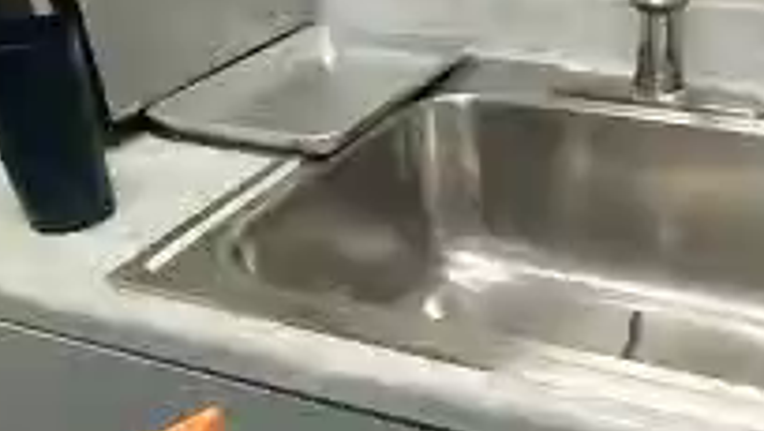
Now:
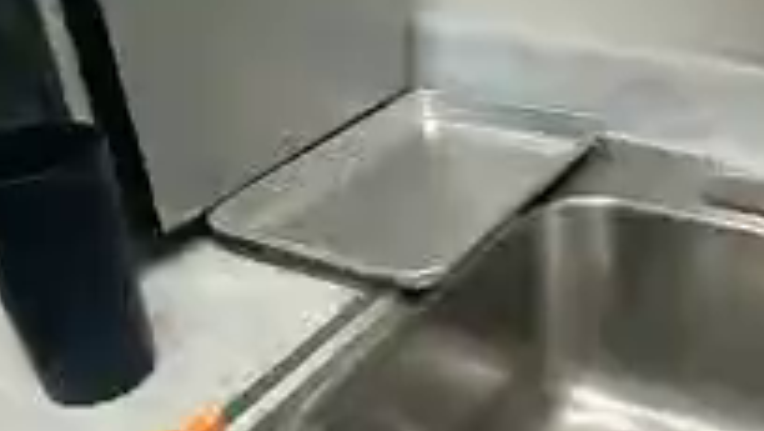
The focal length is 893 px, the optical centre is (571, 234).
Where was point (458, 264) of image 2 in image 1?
[351, 135]
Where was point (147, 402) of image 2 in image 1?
[110, 235]
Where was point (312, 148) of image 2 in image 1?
[232, 63]
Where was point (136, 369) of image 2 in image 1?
[100, 210]
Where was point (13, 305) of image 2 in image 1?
[7, 150]
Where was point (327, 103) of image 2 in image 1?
[238, 28]
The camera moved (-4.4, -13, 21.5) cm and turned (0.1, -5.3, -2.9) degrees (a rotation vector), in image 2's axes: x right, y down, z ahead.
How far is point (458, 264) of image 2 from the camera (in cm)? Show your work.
In image 1: (351, 135)
Lens distortion: small
With the camera's turn undone = (351, 135) rotated by (-0.1, 5.3, 2.9) degrees = (442, 130)
Disparity in y = 130 - 264 = -134 px
Pixels from centre = 130 - 234 = -104 px
Depth = (focal length × move down - pixels from centre × move ahead) / disparity = (893 × (-13) - (-104) × 21.5) / (-134) = (-11609 - (-2236)) / (-134) = -9373 / (-134) = 69.9 cm
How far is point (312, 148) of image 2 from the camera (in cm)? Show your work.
In image 1: (232, 63)
Lens distortion: small
With the camera's turn undone = (232, 63) rotated by (-0.1, 5.3, 2.9) degrees = (332, 55)
Disparity in y = 55 - 148 = -93 px
Pixels from centre = 55 - 234 = -179 px
Depth = (focal length × move down - pixels from centre × move ahead) / disparity = (893 × (-13) - (-179) × 21.5) / (-93) = (-11609 - (-3848.5)) / (-93) = -7760.5 / (-93) = 83.4 cm
